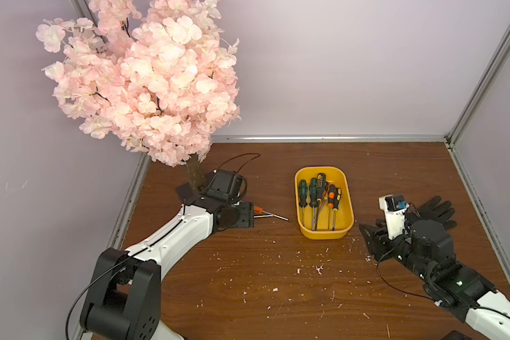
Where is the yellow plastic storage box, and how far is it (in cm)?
(340, 224), 99.5 cm
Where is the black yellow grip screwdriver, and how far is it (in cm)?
(338, 192), 104.1 cm
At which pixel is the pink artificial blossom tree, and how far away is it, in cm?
(158, 81), 59.1 cm
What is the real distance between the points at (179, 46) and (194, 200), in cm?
29.8
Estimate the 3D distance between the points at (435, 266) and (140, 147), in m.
0.645
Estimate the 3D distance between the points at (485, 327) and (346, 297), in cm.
38.9
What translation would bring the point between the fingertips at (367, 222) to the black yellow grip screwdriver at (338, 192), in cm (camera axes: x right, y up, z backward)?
-2.6, 5.4, -25.5
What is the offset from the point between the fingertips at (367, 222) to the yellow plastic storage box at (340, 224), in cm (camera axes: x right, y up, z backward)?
-2.8, -4.1, -20.9
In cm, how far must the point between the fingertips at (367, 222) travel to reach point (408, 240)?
12.9
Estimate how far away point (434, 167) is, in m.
1.159
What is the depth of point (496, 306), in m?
0.517
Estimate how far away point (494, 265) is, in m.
0.923
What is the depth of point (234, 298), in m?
0.861
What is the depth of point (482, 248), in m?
0.954
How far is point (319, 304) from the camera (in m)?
0.852
